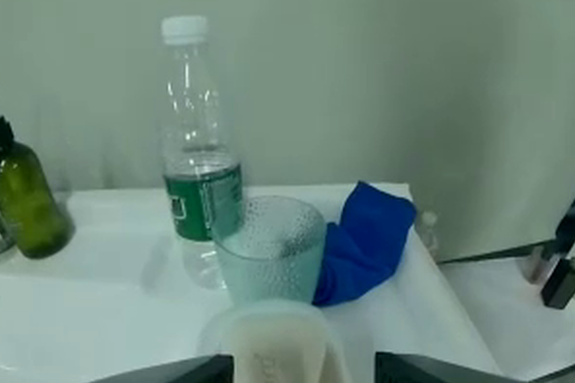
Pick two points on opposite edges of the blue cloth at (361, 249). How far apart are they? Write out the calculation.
True size ≈ 12.3 cm
Endpoints: (343, 303), (382, 191)
Size in the image = √((382 − 343)² + (303 − 191)²) = 119 px
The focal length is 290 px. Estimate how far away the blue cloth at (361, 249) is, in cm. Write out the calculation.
Distance = focal length × true size ÷ size in the image = 290 × 12.3 ÷ 119 = 30.0 cm
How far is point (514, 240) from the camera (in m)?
0.76
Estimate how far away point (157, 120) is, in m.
0.46
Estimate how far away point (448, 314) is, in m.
0.23
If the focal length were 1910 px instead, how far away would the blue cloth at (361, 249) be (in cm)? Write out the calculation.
Distance = focal length × true size ÷ size in the image = 1910 × 12.3 ÷ 119 = 197.4 cm
